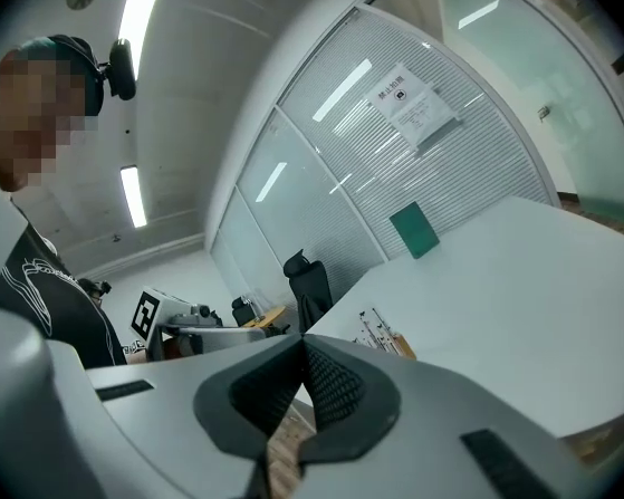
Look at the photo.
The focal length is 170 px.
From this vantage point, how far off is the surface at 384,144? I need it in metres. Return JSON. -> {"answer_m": 0.92}
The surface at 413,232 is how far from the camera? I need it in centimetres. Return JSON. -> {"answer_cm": 79}
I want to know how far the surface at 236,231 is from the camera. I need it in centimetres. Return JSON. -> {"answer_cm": 242}
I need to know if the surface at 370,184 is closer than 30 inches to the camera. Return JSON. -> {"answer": false}
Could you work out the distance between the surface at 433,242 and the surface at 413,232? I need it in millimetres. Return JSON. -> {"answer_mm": 126}
